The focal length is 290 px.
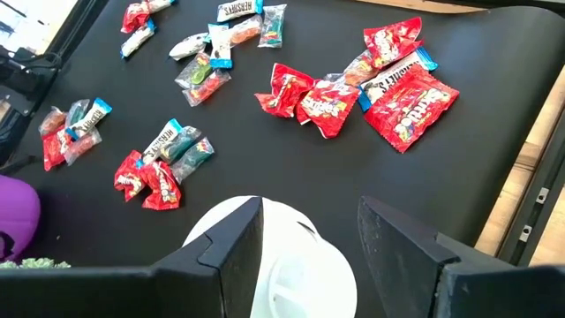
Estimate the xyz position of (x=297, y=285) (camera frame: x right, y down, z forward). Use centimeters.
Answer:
(1.0, 14.0, 31.3)

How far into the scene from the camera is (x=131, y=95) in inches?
20.42

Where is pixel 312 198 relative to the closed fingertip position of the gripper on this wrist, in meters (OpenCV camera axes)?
(0.019, 0.028, 0.230)

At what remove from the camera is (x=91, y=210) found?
0.472 metres

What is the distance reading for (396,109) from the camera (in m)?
0.318

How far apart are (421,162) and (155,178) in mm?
356

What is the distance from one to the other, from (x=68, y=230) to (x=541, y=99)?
680 millimetres

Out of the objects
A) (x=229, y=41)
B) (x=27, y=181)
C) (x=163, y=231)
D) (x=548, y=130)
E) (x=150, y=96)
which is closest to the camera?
(x=548, y=130)

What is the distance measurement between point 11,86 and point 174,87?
389 millimetres

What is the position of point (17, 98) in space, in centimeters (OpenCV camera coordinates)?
(-59.6, -13.2, 62.0)

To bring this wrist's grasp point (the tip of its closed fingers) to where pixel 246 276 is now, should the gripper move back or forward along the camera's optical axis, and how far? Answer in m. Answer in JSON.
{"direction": "back", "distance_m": 0.032}

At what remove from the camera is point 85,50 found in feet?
2.017

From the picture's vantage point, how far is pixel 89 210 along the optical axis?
474 mm

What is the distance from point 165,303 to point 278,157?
0.336 meters

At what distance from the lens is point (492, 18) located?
12.16 inches

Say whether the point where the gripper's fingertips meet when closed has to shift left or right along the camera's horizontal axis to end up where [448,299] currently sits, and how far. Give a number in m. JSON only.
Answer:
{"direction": "right", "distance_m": 0.021}

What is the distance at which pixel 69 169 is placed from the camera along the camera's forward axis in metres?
0.524

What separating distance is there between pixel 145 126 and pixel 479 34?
492mm

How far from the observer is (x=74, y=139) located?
0.537 m

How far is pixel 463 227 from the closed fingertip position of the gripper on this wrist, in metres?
0.228

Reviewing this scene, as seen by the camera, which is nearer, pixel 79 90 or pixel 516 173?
pixel 516 173

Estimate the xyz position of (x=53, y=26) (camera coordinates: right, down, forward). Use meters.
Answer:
(-0.567, -0.320, 0.681)

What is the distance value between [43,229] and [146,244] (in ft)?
0.810

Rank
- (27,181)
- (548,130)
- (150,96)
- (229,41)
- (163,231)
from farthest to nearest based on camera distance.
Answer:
(27,181) → (150,96) → (229,41) → (163,231) → (548,130)

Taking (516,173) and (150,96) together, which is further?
(150,96)

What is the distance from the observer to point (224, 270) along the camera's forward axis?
0.192ft

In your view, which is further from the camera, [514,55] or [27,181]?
[27,181]
